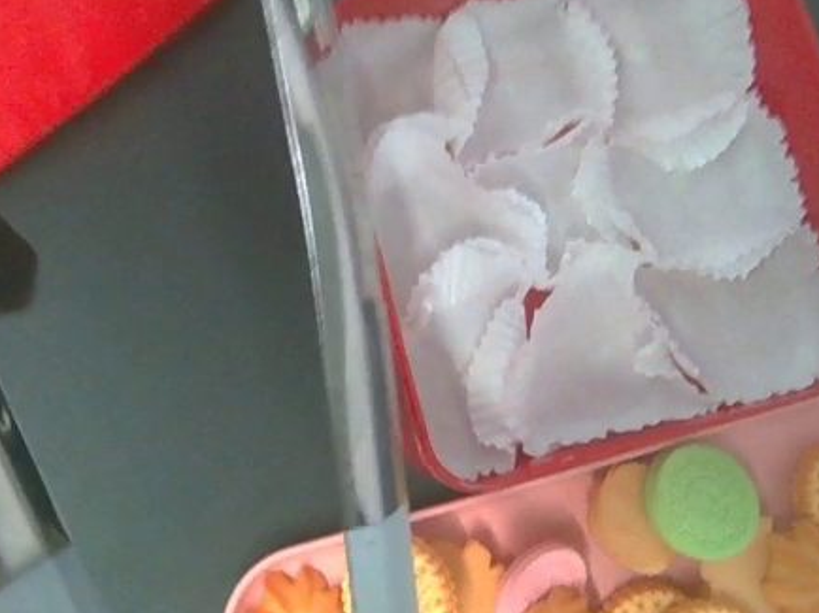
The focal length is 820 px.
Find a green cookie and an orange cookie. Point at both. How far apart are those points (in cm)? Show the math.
Green cookie: at (701, 493), depth: about 30.9 cm
Orange cookie: at (818, 566), depth: about 30.7 cm
Difference across the image: about 5.2 cm
Depth difference = 30.9 - 30.7 = 0.2 cm
Straight-line distance = sqrt(difference across the image^2 + depth difference^2) = sqrt(5.2^2 + 0.2^2) = 5.2 cm
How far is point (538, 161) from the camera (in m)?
0.325
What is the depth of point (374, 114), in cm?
32.5
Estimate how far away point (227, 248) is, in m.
0.337
